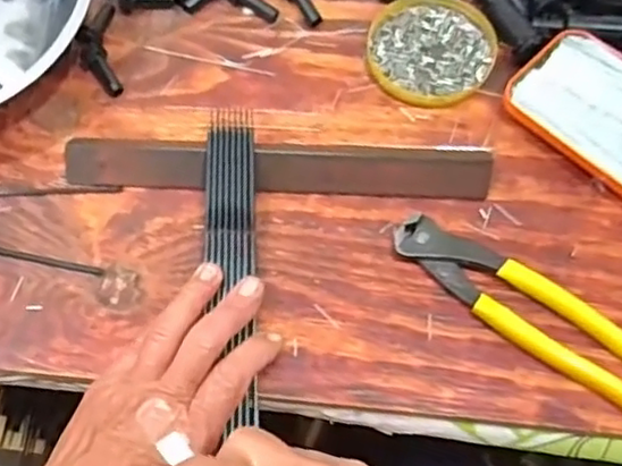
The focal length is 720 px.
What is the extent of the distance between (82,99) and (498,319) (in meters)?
0.306

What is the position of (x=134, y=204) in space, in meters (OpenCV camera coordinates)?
(-0.116, -0.018, 0.456)

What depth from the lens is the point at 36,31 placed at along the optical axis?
50.0 centimetres

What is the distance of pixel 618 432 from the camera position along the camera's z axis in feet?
1.367

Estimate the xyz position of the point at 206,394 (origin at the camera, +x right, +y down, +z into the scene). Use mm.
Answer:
(-59, 88, 382)

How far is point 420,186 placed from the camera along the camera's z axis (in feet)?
1.534

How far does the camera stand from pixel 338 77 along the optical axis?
502mm

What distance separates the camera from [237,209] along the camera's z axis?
0.441m

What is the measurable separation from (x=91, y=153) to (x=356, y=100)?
0.181 metres

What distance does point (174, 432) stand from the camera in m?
0.371

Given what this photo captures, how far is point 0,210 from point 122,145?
0.090m

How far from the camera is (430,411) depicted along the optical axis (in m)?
0.416

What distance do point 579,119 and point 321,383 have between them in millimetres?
237

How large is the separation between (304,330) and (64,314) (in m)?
0.148

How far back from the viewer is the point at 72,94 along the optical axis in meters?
0.485

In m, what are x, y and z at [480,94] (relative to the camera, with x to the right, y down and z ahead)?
(0.109, -0.091, 0.499)

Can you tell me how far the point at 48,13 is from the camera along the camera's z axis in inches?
19.93

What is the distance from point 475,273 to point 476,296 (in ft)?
0.065
